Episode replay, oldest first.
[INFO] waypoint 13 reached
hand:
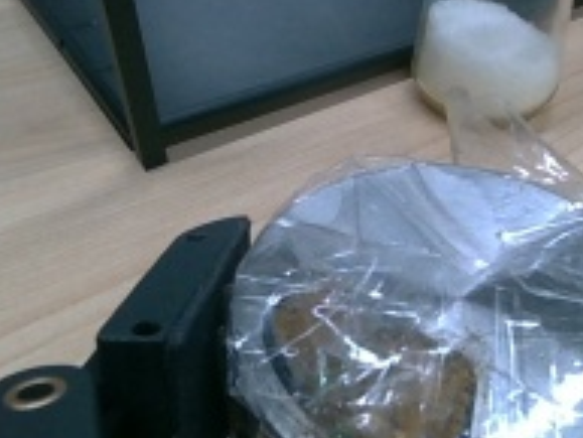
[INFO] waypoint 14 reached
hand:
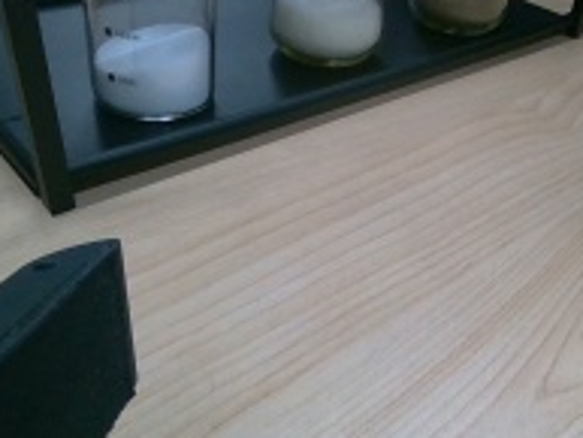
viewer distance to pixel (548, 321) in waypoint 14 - 22.8 cm.
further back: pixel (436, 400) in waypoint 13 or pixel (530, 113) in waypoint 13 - Pixel (530, 113) in waypoint 13.
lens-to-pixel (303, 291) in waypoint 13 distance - 7.2 cm.
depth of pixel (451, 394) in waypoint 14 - 20.2 cm.
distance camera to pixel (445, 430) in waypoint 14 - 19.1 cm.
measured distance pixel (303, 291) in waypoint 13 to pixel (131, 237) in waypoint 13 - 18.0 cm.
